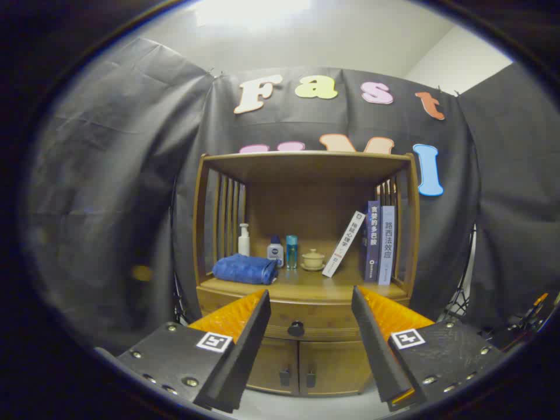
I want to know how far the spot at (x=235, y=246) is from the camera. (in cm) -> 68.8 centimetres
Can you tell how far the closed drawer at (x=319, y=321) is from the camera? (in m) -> 0.365 metres
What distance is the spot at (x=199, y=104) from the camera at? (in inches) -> 35.9 inches
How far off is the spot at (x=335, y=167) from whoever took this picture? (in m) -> 0.509 metres
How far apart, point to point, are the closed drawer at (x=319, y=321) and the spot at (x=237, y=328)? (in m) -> 0.380 metres
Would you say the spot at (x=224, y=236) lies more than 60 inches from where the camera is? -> nope
